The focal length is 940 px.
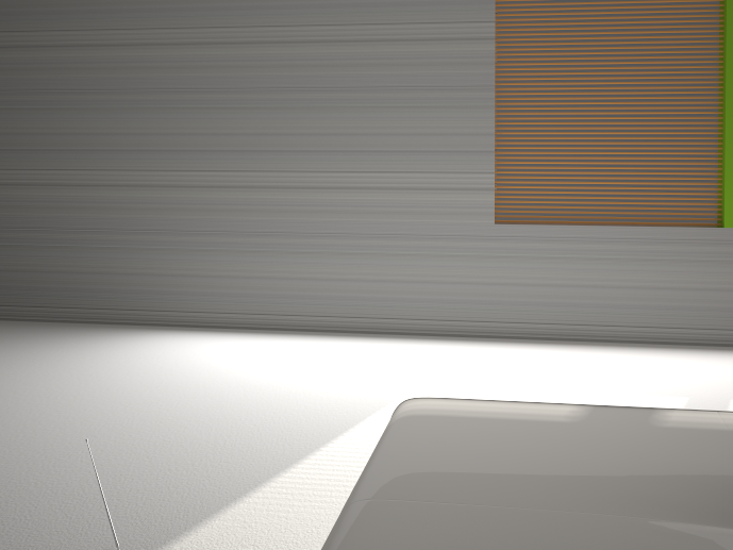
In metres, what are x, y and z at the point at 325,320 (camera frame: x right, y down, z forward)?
(-0.25, 0.27, 5.71)

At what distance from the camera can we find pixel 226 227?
18.8 ft

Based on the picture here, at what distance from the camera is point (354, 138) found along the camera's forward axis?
5.51m

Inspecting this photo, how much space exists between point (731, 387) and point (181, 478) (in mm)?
2598

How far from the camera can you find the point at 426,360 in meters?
5.03

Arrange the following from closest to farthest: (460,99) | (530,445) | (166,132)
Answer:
1. (530,445)
2. (460,99)
3. (166,132)

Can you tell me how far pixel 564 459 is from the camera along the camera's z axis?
6.54ft

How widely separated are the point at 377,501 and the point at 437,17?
13.2 feet

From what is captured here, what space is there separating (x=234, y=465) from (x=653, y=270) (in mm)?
2861

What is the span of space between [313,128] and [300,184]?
1.14 ft

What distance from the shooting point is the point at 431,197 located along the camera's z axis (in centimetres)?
548

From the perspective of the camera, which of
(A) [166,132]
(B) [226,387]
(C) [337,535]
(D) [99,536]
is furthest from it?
(A) [166,132]

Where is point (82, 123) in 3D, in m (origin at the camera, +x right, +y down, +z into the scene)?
(-1.77, -0.94, 5.81)

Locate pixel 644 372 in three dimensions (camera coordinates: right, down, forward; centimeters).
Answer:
(138, 48, 474)

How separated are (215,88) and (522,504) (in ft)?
14.2

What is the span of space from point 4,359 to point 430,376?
226 cm

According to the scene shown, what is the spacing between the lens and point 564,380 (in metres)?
4.61

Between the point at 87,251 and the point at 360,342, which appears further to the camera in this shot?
the point at 87,251

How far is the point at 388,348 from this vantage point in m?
5.29

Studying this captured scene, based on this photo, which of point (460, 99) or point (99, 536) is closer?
point (99, 536)

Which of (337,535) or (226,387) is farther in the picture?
(226,387)

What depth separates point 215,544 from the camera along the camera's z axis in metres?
2.85

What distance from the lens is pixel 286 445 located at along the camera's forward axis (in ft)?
12.1
